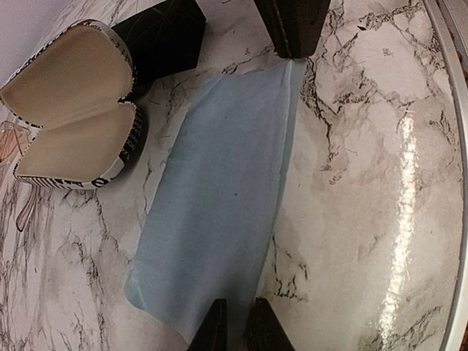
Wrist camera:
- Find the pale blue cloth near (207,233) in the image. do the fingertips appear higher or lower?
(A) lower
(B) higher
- A
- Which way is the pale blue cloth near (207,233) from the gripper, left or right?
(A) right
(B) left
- B
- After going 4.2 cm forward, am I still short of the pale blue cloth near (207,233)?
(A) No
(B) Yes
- A
